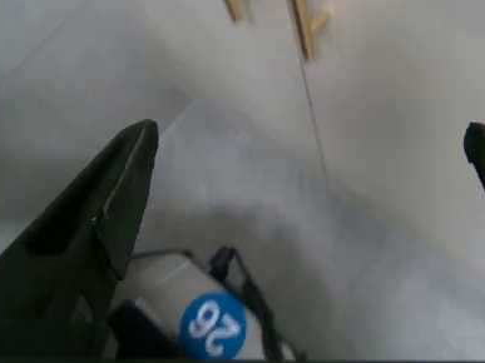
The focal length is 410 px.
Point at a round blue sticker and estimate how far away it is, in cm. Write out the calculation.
Location: (214, 318)
Opposite edges: (181, 325), (246, 325)
Span in the image = 246 - 181 = 65 px
Actual span ≈ 9.3 cm
Depth = focal length · actual span / span in the image = 410 · 9.3 / 65 = 58.7 cm
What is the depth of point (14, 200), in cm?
76.2
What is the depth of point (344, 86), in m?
0.38
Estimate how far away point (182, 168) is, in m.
0.96
